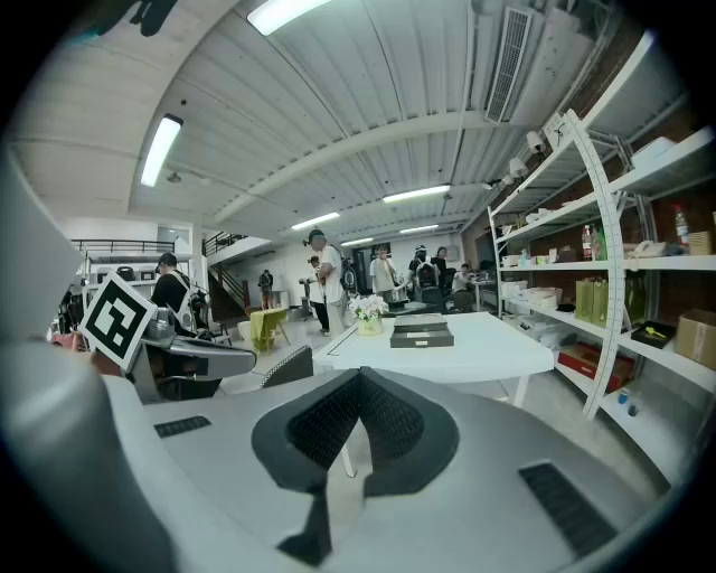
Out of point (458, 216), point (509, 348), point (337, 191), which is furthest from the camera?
point (458, 216)

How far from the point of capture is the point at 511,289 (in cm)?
186.2

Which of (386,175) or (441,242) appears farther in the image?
(441,242)

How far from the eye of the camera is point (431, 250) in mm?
5482

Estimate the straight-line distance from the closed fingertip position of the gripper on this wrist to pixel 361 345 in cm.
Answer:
61.6

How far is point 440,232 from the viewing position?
210.52 inches

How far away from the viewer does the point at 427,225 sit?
5.126m

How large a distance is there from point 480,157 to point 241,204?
438.2cm

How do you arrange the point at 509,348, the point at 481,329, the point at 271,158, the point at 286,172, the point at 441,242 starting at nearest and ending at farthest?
the point at 509,348
the point at 481,329
the point at 271,158
the point at 286,172
the point at 441,242

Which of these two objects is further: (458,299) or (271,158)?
(458,299)

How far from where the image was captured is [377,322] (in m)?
0.803

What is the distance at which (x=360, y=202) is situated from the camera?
3781 millimetres

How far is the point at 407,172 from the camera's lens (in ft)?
8.924

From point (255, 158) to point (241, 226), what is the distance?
246.7cm

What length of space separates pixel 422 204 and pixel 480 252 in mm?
1956

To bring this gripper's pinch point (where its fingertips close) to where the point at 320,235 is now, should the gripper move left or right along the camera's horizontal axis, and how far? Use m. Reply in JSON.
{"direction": "left", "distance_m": 0.474}

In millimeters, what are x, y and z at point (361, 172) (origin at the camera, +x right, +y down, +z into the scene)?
(34, -1998, 2639)

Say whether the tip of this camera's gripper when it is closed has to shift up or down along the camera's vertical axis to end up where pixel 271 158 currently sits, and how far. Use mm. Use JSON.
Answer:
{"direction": "up", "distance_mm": 1876}

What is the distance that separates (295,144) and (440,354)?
2670 millimetres

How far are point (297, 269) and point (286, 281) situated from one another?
537 mm

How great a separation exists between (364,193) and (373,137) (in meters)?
1.726

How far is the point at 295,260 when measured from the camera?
17.092 feet

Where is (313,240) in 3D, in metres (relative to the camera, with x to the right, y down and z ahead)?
(-0.558, -0.566, 1.968)

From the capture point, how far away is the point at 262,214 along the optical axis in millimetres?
3464

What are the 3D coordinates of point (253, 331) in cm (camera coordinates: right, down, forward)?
(-184.8, 78.2, 260.2)

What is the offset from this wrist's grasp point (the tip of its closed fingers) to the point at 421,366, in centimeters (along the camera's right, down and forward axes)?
(18.6, 18.1, 34.7)
